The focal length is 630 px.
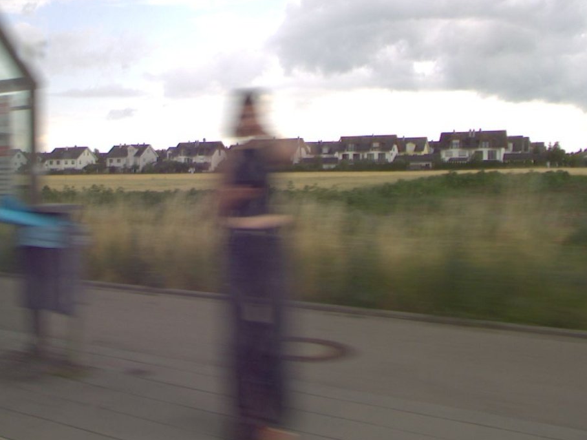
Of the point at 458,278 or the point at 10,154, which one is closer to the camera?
the point at 10,154

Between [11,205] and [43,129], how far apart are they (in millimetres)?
811

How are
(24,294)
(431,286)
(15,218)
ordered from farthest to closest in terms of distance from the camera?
(24,294)
(431,286)
(15,218)

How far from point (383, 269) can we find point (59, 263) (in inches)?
153

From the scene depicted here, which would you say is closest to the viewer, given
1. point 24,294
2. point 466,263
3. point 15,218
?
point 15,218

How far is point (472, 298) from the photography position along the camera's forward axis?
640 cm

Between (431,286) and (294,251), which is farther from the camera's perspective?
(431,286)

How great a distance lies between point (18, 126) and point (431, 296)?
4251 mm

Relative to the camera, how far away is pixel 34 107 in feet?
14.7

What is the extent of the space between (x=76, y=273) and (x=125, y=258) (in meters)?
4.39

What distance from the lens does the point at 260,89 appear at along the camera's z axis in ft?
10.3

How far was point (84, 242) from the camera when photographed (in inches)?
163

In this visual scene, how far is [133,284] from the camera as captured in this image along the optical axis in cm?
825

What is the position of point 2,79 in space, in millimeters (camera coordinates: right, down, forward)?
(-2284, -1065, 4661)

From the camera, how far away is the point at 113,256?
8277 mm

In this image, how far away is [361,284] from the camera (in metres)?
6.87

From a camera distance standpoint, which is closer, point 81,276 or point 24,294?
point 81,276

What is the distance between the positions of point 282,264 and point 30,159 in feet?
7.85

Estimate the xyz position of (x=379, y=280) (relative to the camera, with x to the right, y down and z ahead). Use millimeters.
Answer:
(878, 606, 7086)

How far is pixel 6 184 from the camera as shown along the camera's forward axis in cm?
462

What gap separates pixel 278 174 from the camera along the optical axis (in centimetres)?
333

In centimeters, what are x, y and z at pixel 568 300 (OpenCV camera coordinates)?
(250, 71, 647)

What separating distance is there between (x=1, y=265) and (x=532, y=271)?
22.6 ft
